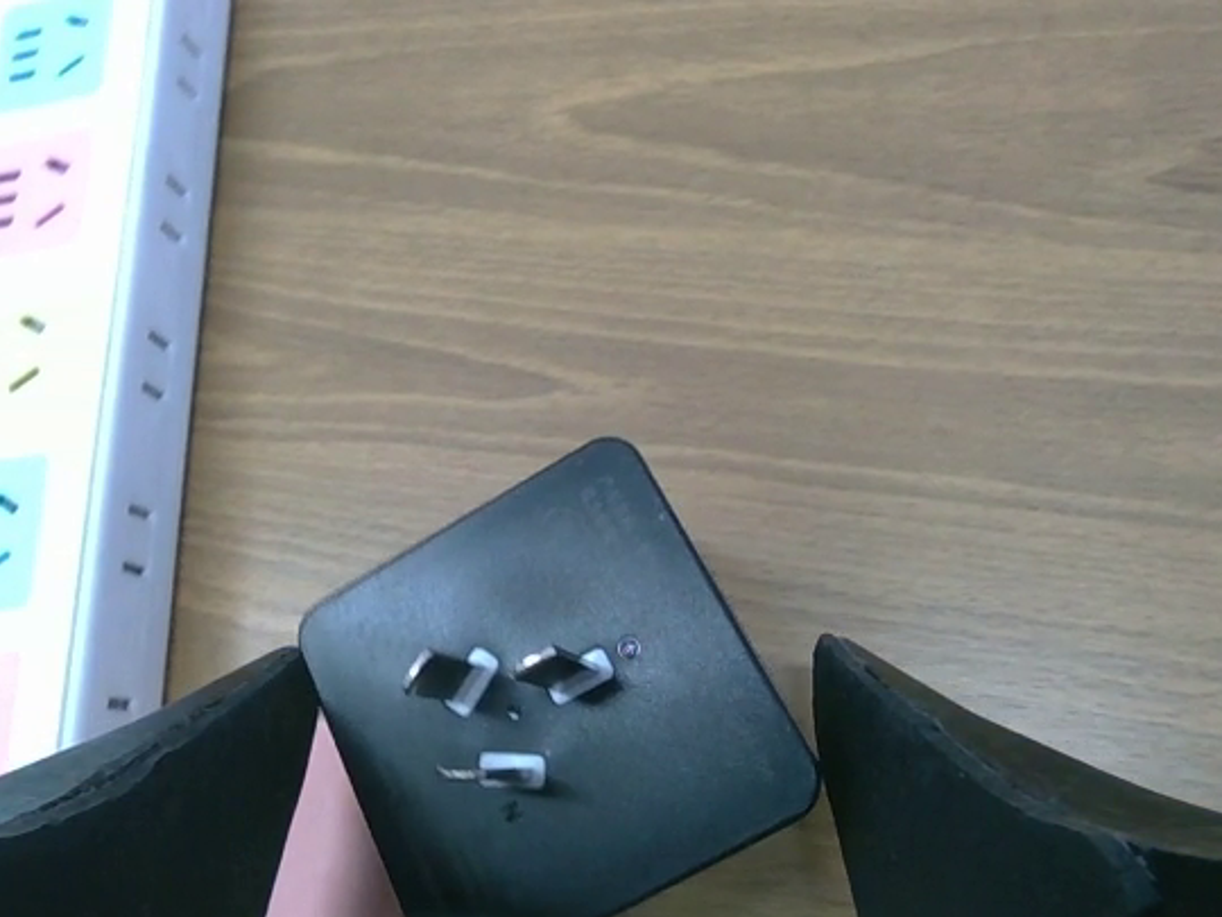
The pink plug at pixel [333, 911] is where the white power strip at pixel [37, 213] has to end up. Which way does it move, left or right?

right

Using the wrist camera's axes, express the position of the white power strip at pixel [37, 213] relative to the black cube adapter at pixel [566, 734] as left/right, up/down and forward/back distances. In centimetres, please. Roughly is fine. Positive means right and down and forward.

[-13, -10, 9]

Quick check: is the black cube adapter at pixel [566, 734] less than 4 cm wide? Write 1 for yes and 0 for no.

0

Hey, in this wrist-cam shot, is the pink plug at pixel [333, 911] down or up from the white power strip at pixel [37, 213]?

down

